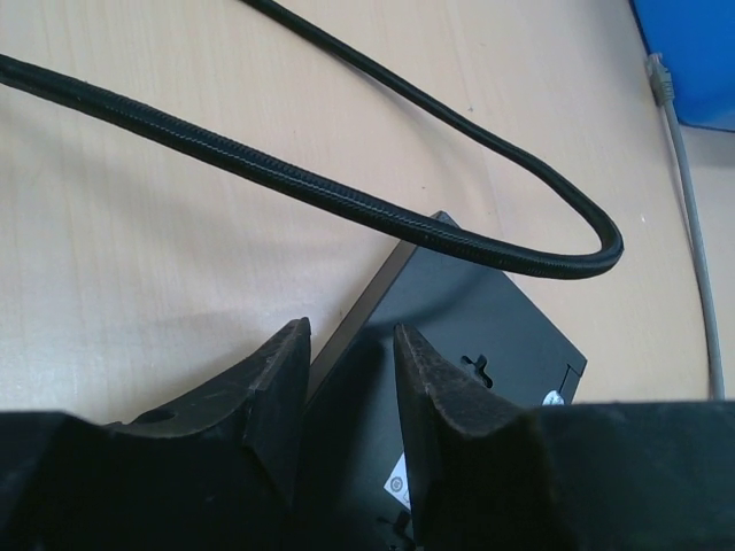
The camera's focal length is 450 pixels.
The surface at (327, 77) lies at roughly 8.0 in from the camera.
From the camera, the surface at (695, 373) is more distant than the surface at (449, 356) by 4.7 in.
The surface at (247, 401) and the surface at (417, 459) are 1.4 in apart.
